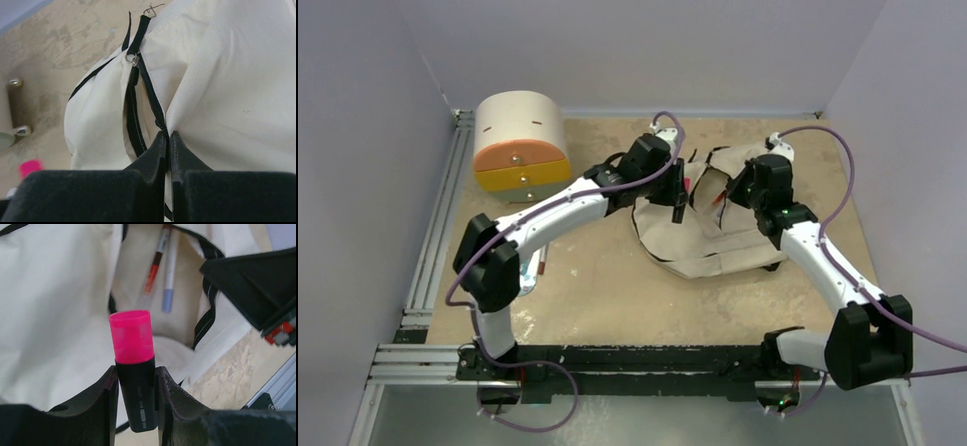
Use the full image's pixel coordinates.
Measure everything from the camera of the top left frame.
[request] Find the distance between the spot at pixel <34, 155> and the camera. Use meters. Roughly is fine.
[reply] 0.49 meters
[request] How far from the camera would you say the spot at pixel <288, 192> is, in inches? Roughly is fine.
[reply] 1 inch
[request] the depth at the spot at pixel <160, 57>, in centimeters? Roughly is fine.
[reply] 23 centimeters
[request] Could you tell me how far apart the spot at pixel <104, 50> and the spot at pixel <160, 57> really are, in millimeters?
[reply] 211 millimeters
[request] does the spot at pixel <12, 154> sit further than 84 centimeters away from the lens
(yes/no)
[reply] no
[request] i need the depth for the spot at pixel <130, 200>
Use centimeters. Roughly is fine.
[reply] 3 centimeters
